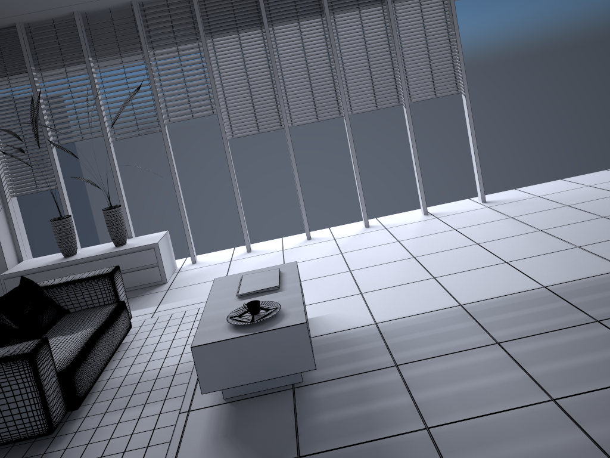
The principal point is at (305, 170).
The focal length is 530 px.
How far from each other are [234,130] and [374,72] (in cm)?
179

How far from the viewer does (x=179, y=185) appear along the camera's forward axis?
609 cm

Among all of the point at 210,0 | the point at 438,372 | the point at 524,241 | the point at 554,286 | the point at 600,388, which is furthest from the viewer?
the point at 210,0

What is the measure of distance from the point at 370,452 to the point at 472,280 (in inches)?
78.9

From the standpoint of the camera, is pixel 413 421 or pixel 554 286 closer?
pixel 413 421

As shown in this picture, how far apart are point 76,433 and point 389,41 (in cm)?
494

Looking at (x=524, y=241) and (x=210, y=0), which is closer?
(x=524, y=241)

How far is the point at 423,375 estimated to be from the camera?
2.86 metres

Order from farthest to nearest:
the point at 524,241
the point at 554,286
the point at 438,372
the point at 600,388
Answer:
the point at 524,241 → the point at 554,286 → the point at 438,372 → the point at 600,388

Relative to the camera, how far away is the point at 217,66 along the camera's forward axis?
6.05 metres

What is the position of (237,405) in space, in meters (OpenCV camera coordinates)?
(-0.37, 1.31, 2.93)

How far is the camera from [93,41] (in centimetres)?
614

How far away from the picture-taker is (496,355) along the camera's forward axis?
9.54ft

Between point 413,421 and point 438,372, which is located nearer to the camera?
point 413,421

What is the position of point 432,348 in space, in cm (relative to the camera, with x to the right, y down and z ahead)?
(76, 106, 312)

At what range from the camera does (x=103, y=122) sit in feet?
19.5

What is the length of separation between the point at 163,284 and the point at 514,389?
393 cm

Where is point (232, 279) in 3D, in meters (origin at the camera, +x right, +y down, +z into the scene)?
(-0.54, 0.82, 3.94)

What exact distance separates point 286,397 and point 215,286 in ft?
3.82

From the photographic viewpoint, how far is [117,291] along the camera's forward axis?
4.27 m

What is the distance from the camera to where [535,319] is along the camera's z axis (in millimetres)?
3228

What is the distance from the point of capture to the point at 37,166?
607cm

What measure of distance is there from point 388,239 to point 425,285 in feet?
4.82
